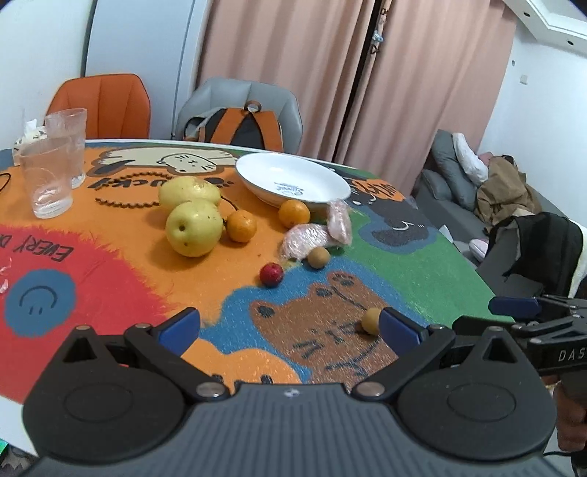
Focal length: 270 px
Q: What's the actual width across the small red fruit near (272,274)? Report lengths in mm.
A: 24 millimetres
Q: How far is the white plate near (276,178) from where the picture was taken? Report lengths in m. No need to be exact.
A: 0.51 metres
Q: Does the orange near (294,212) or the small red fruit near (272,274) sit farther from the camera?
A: The orange
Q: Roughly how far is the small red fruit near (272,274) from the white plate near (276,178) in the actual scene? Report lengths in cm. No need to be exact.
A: 28 centimetres
